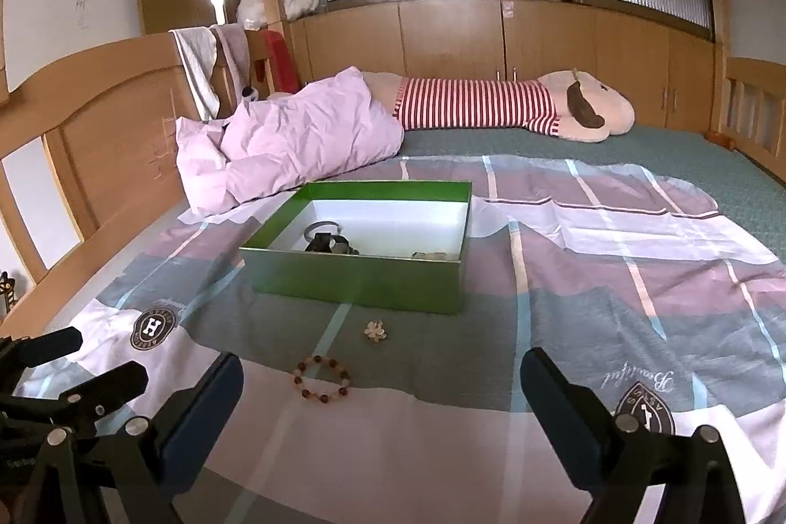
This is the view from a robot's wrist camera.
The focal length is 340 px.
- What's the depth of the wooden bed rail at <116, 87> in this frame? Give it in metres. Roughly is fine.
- 0.48 metres
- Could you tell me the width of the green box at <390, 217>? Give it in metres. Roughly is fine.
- 0.29 metres
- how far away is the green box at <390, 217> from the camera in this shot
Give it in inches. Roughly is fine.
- 22 inches
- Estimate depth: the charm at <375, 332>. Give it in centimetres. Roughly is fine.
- 35 centimetres
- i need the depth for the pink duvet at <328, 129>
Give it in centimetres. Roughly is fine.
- 74 centimetres
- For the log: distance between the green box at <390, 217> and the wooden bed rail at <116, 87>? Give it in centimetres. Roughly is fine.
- 65 centimetres
